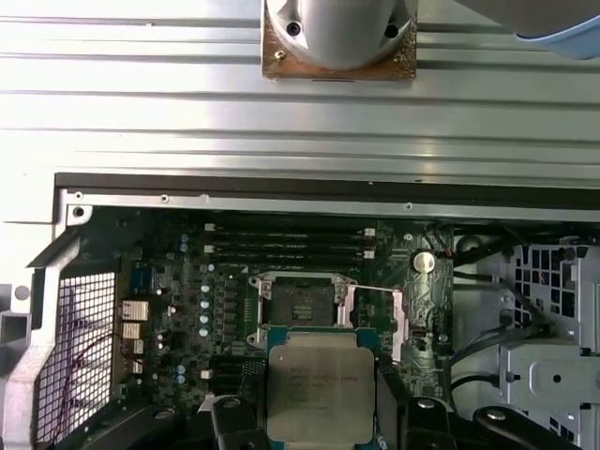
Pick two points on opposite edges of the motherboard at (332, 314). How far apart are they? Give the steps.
True span ≈ 30.4 cm
Edge pixels: (120, 310), (451, 317)
Span in the image = sqrt((451 - 120)^2 + (317 - 310)^2) = 331 px
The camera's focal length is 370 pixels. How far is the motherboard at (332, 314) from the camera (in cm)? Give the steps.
Depth = focal length * true span / span in the image = 370 * 30.4 / 331 = 34.0 cm
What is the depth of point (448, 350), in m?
0.349
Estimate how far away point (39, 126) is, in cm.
38.8
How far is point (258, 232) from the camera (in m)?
0.356
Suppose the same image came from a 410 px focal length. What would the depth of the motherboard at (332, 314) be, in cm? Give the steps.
Depth = focal length * true span / span in the image = 410 * 30.4 / 331 = 37.7 cm
